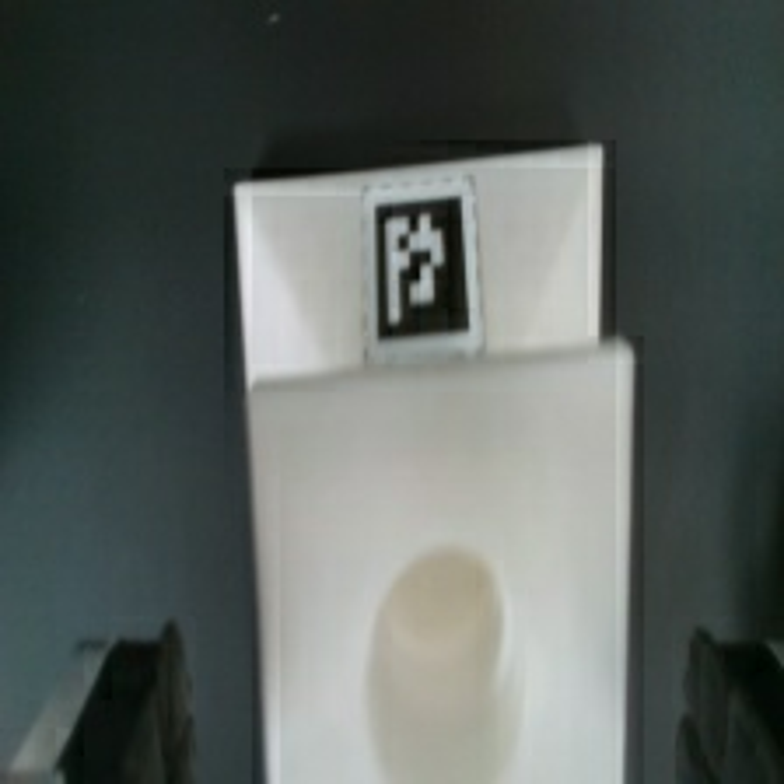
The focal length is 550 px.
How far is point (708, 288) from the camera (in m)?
0.14
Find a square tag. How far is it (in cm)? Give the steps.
Location: (421, 239)
Edge pixels: (366, 273), (474, 267)
Size in pixels = √((474 - 366)² + (273 - 267)²) = 108 px
Real size ≈ 2.4 cm
Depth = focal length · real size / size in pixels = 550 · 2.4 / 108 = 12.2 cm
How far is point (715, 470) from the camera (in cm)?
15.0
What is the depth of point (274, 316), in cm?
13.6
